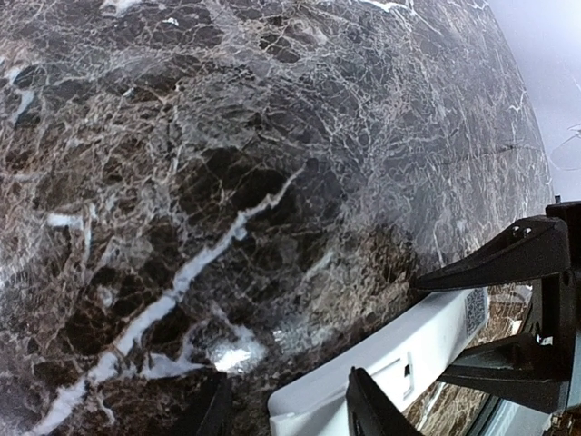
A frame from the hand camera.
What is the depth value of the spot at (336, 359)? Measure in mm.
117 millimeters or so.
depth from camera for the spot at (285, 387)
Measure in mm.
104 millimeters, roughly.
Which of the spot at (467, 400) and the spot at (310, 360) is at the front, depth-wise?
The spot at (310, 360), I think.
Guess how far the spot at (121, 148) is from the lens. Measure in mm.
About 86 millimeters from the camera.
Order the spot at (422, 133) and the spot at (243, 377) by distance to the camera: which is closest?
The spot at (243, 377) is nearer the lens.
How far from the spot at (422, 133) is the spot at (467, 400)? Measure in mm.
Somewhere around 207 millimeters.
